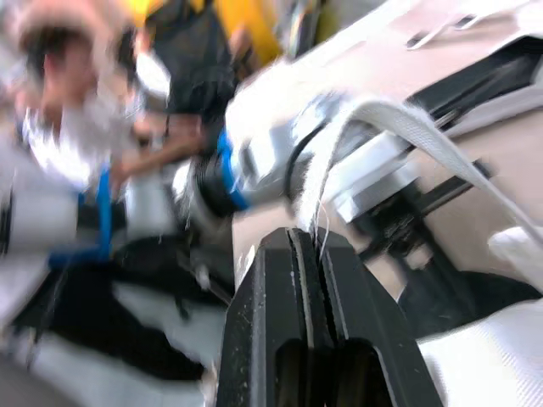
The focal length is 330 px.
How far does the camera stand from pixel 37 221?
25.3 cm

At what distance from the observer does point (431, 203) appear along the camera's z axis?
0.654ft

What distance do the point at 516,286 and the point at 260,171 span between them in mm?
189

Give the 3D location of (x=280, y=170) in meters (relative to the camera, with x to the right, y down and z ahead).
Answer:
(0.008, -0.028, 0.265)

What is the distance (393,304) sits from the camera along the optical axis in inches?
2.57

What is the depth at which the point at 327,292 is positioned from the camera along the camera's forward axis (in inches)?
2.60

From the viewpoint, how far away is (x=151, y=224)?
286 mm

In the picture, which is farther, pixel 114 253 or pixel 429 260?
pixel 114 253

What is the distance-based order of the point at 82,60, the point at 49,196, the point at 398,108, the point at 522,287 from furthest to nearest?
the point at 82,60
the point at 49,196
the point at 522,287
the point at 398,108

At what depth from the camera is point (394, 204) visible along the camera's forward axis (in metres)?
0.202

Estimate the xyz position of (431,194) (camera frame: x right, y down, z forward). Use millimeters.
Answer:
(98, -6, 202)

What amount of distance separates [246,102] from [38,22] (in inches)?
22.23

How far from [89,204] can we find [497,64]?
1.356 feet

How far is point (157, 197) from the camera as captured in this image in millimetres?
302

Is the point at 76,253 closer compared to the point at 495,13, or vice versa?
the point at 76,253

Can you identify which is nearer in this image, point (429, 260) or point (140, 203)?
point (429, 260)

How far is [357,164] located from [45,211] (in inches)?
9.46

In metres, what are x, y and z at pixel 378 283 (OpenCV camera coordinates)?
(0.022, 0.016, 0.069)

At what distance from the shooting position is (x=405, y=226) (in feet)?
0.664

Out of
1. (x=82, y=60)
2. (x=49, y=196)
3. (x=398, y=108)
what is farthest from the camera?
(x=82, y=60)

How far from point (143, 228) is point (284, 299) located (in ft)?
0.814

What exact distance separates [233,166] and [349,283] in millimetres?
221

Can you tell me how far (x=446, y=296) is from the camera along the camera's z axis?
20.3 cm
